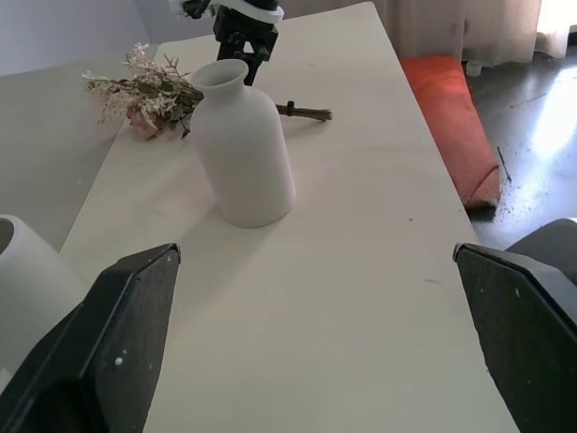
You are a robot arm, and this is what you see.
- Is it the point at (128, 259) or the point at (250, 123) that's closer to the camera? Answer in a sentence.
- Weighing the point at (128, 259) against the point at (250, 123) for camera distance, the nearer is the point at (128, 259).
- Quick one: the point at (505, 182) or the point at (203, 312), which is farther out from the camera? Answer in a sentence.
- Between the point at (203, 312) and the point at (505, 182), the more distant from the lens is the point at (505, 182).
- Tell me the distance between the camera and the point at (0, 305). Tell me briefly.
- From the lens, the point at (0, 305) is about 22.2cm away.
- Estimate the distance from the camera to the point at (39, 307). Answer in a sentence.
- The z-distance from the camera to the point at (39, 307) is 23.7cm.
